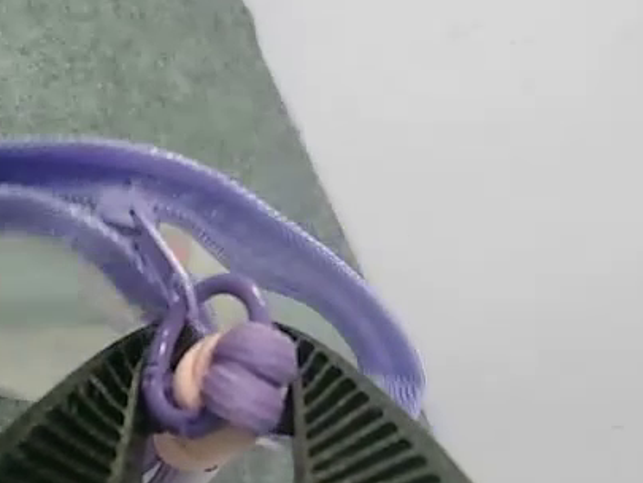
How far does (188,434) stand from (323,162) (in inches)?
19.34

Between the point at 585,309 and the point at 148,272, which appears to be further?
the point at 585,309

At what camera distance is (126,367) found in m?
0.12

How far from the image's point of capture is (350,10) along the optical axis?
0.56 metres

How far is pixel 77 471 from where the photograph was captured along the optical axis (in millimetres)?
90

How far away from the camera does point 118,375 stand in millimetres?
112

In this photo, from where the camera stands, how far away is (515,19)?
497 mm

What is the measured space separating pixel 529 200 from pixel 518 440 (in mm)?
177

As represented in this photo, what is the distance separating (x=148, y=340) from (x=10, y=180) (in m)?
0.06

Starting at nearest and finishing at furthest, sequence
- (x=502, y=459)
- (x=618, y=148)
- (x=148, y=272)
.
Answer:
(x=148, y=272) < (x=618, y=148) < (x=502, y=459)

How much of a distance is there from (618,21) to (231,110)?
0.27m

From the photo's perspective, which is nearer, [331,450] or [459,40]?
[331,450]

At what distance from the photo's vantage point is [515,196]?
516 millimetres

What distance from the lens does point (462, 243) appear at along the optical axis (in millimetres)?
542

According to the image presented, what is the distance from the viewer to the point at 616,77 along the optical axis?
0.47m

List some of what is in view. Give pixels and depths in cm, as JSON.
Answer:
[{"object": "purple pull charm", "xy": [242, 364], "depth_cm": 11.0}]

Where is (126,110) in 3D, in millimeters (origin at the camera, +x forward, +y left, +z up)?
(447, 125, 84)

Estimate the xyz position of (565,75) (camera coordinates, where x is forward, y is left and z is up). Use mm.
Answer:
(487, -163, 111)
